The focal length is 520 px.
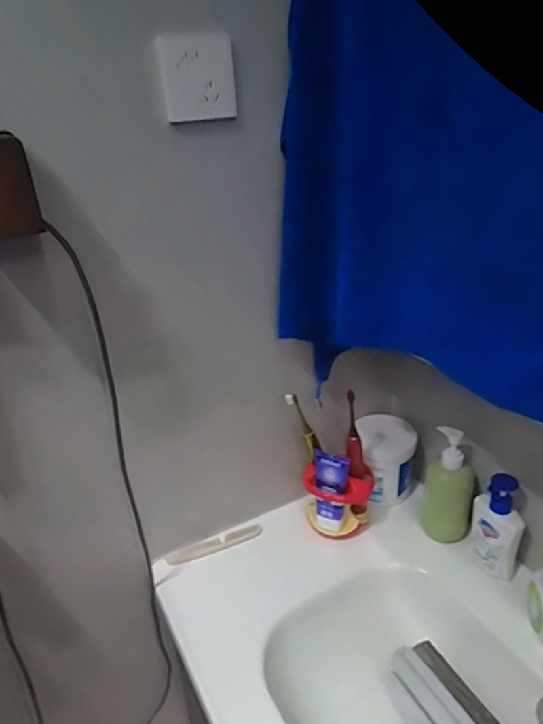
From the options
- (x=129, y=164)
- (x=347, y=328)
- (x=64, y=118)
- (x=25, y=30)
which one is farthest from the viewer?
(x=347, y=328)

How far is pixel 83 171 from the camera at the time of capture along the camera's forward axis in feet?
1.968

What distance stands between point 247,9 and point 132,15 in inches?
5.46

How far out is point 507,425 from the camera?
0.800 m

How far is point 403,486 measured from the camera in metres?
0.900

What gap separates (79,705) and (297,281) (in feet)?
2.599

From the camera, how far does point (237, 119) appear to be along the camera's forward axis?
64.9 centimetres

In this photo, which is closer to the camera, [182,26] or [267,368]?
[182,26]

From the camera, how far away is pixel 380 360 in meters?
0.881

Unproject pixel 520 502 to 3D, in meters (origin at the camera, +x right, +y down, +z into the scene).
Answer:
(0.372, 0.210, 0.774)

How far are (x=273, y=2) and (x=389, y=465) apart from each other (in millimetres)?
678

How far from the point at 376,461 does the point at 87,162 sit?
0.616 metres

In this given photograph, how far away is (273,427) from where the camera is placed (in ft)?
2.901

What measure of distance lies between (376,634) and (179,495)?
14.35 inches

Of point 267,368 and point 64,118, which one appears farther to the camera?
point 267,368

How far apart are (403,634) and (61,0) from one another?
35.62 inches

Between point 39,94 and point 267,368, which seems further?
point 267,368

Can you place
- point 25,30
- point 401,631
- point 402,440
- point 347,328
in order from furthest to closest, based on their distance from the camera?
point 402,440, point 401,631, point 347,328, point 25,30

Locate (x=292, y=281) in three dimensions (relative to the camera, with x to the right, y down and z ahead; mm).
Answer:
(29, -113, 728)

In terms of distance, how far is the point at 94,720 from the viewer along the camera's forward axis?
877 millimetres

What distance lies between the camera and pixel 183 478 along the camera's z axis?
837 millimetres

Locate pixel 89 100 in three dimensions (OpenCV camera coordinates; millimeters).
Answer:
(-197, -282, 560)

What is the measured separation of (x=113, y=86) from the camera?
0.564 meters
